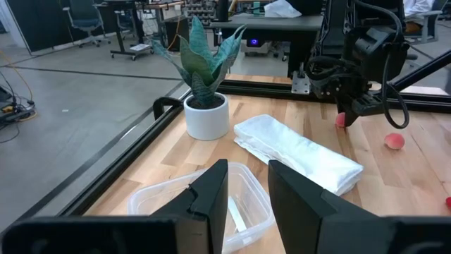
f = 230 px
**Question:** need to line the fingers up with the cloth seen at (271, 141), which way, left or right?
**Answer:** right

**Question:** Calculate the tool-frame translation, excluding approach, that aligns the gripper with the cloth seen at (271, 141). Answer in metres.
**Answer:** 0.07 metres to the right; 0.12 metres down

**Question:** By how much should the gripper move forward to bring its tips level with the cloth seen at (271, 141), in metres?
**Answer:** 0.31 metres

